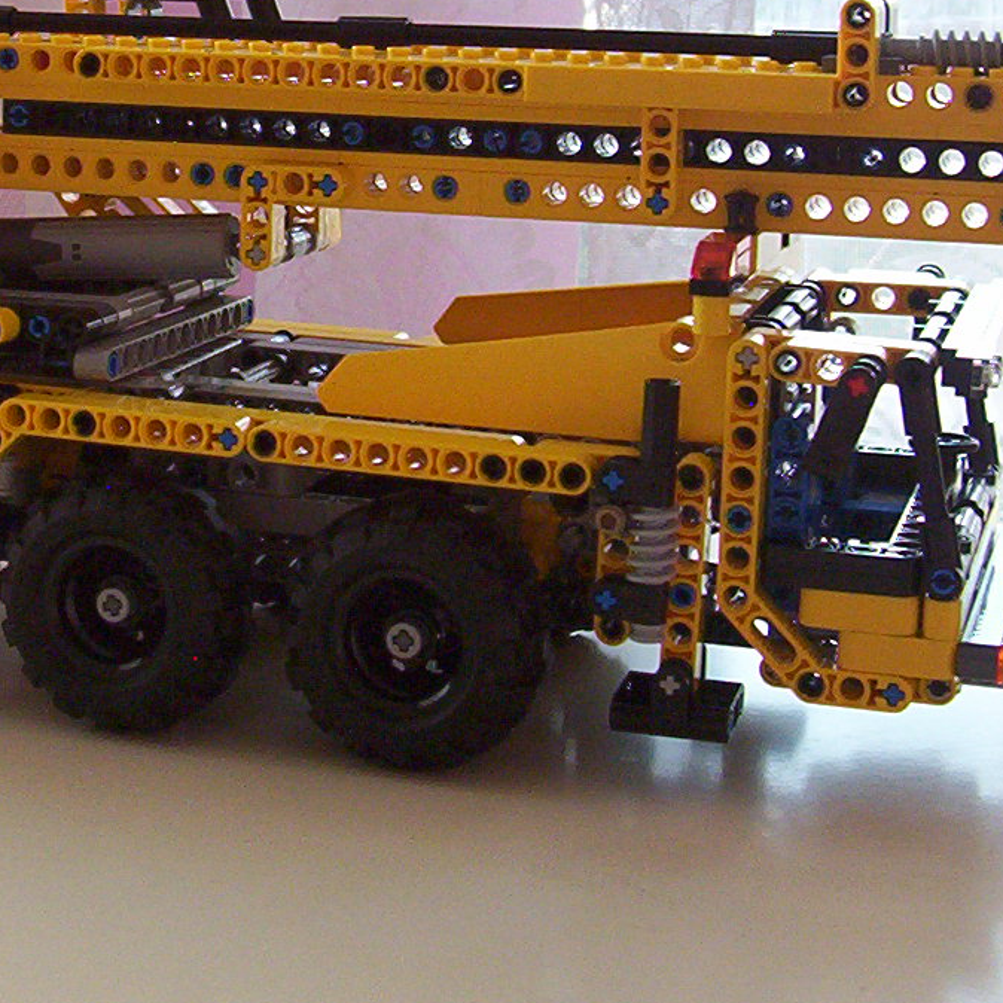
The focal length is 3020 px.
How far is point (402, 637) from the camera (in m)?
0.603
